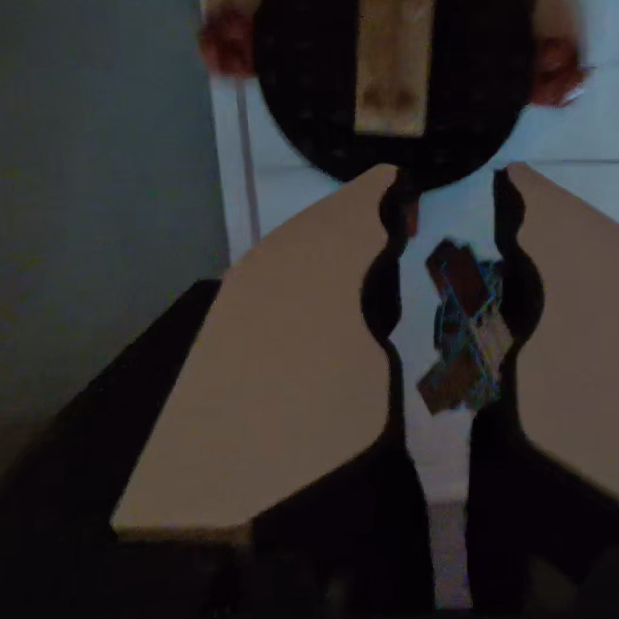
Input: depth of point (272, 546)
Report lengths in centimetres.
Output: The depth is 6.9 cm.
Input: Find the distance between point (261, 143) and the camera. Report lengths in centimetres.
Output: Close to 16.4 cm.
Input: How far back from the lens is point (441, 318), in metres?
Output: 0.173 m from the camera.
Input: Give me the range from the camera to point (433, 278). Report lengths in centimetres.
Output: 16.9 cm from the camera.
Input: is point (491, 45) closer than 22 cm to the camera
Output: yes
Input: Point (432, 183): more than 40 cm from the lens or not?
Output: no
